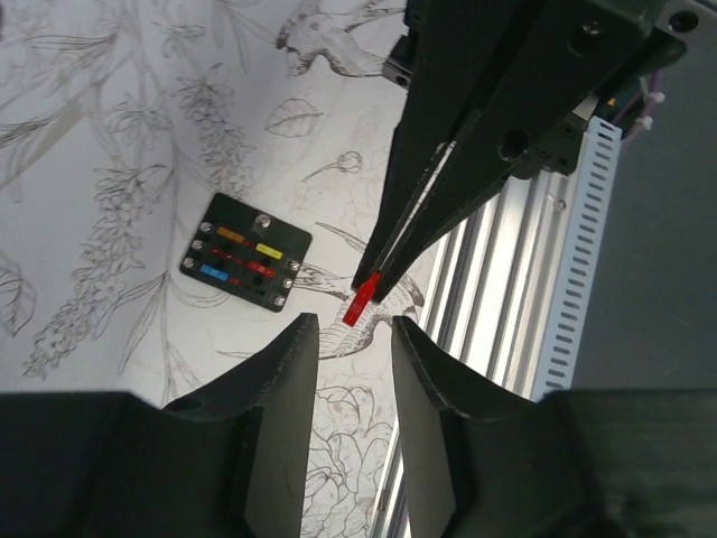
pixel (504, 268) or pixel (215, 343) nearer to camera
pixel (215, 343)
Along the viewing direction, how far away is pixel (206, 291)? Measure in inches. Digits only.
13.6
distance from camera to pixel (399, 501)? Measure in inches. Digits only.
14.6
